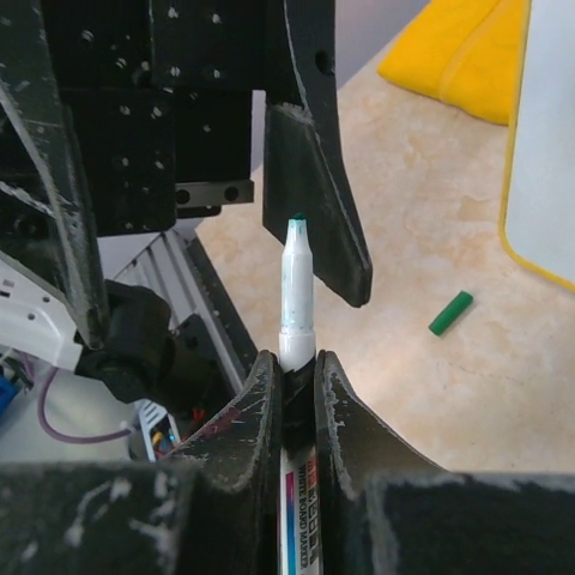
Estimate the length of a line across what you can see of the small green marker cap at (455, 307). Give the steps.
Real span ~ 4.3 cm
Edges: (433, 332), (469, 294)
Span in pixels = sqrt((469 - 433)**2 + (332 - 294)**2) = 52 px
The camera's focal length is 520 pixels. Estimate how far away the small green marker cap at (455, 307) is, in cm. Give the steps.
Depth = focal length * real span / span in pixels = 520 * 4.3 / 52 = 43.0 cm
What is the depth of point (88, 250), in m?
0.123
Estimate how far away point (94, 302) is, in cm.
12.1
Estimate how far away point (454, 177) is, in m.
0.500
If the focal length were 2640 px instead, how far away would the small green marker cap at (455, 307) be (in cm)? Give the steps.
Depth = focal length * real span / span in pixels = 2640 * 4.3 / 52 = 218.3 cm
